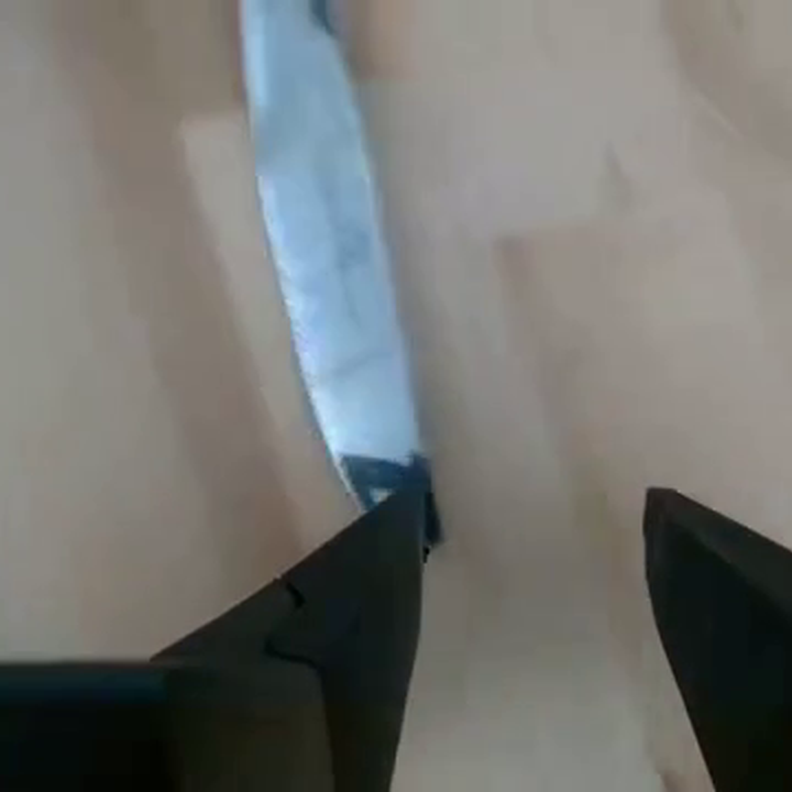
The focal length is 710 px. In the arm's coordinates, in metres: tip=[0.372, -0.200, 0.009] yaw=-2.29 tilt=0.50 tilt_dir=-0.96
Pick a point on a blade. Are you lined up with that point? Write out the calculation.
Blade: at (306, 124)
Where the gripper would land: (519, 523)
Offset right in the image: about -0.037 m
Offset up in the image: about 0.067 m
Image right, in the arm's axes = (cos(yaw), sin(yaw)) = (cos(-2.29), sin(-2.29)) = (-0.659, -0.752)
Image up, in the arm's axes = (-sin(yaw), cos(yaw)) = (0.752, -0.659)
Move = offset right * image right + offset up * image up = -0.037 * (-0.659, -0.752) + 0.067 * (0.752, -0.659) = (0.075, -0.016) m
Target = tip + move = (0.372, -0.200) + (0.075, -0.016) = (0.447, -0.216) m
Length of the move = sqrt(0.075^2 + (-0.016)^2) = 0.077 m
Lined up (within 0.02 m)? 0.077 >= 0.02, so no
